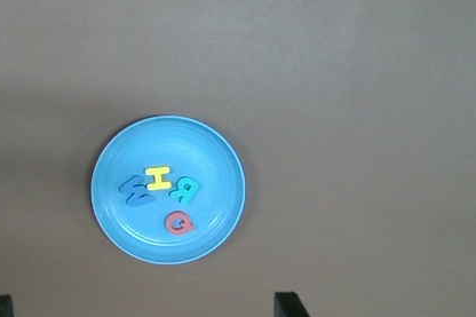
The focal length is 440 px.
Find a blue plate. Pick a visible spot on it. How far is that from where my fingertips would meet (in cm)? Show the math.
Where the fingertips would meet: at (145, 299), depth ≈ 16.4 cm
Blue plate: at (167, 187), depth ≈ 57.6 cm
Ahead = object depth − fingertip depth = 57.6 − 16.4 = 41.2 cm
Right of the fingertips ≈ 0.2 cm
Down from the fingertips ≈ 0.4 cm
Straight-line distance = √(ahead² + right² + down²) = √(41.2² + 0.2² + 0.4²) = 41.2 cm
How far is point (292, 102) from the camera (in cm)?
57.3
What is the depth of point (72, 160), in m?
0.579
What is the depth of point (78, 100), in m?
0.566
